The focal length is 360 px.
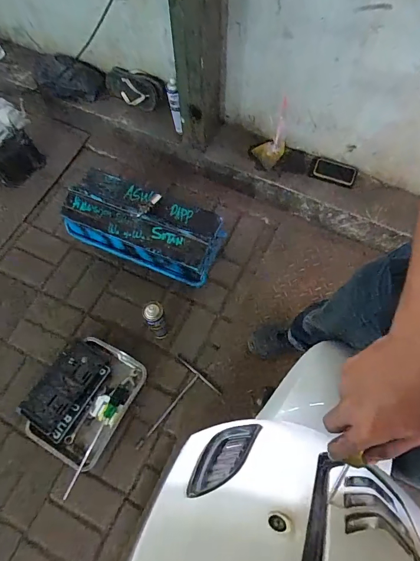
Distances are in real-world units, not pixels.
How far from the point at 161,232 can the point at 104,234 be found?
0.20 meters

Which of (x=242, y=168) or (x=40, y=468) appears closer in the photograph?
(x=40, y=468)

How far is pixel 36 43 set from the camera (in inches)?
65.25

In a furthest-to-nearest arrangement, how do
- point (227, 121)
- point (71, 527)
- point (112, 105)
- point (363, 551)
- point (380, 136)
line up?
point (112, 105) → point (227, 121) → point (380, 136) → point (71, 527) → point (363, 551)

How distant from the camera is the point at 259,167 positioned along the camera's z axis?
1.40 m

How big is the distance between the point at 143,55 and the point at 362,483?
60.38 inches

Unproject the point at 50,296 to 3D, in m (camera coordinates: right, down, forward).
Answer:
(-0.585, 0.057, 1.311)

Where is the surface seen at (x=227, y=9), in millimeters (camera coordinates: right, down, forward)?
(51, -768, 1016)

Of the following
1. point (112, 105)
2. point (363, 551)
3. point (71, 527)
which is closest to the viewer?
point (363, 551)

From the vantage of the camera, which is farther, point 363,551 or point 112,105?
point 112,105

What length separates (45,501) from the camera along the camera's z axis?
1057 millimetres

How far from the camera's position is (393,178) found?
4.202 ft

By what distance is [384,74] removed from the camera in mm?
1022

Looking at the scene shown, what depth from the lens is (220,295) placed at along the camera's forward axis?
134.7 cm

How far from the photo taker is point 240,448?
1.527 ft

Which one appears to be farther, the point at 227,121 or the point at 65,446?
the point at 227,121

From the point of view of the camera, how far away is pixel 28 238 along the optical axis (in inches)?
57.09

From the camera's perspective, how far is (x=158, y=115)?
1455 millimetres

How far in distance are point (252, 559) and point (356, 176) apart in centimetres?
128.8

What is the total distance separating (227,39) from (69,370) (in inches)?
45.41

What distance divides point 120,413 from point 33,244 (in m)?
0.77

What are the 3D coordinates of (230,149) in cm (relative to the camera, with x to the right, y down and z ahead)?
(8.5, -53.3, 146.0)

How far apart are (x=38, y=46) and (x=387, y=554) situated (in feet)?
6.97
